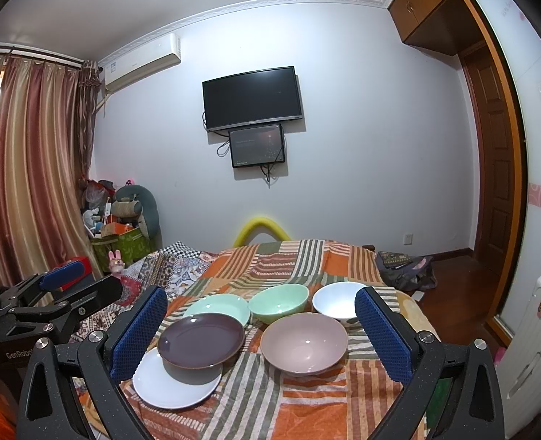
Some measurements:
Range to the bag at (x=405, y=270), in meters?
1.35m
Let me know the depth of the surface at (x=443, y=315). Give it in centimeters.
106cm
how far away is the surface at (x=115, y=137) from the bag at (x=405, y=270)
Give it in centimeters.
275cm
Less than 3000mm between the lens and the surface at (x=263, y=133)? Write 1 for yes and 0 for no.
1
